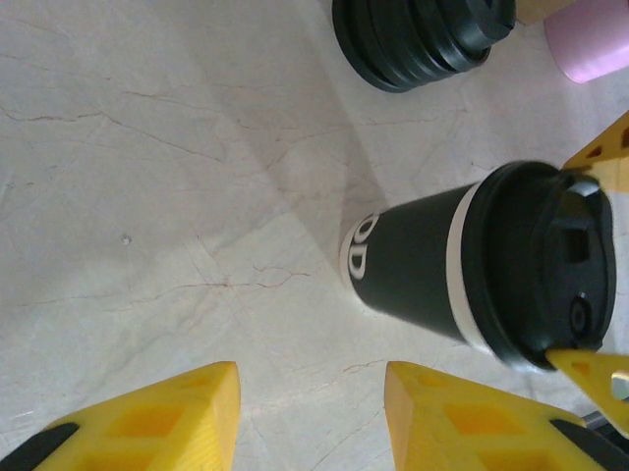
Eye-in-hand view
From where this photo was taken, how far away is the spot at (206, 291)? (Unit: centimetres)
20.3 cm
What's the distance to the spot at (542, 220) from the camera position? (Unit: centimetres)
13.8 cm
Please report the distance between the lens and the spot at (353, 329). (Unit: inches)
9.7 in
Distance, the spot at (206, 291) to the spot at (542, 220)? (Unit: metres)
0.156 m
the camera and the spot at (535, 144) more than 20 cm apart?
yes
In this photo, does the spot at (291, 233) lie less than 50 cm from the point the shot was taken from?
yes
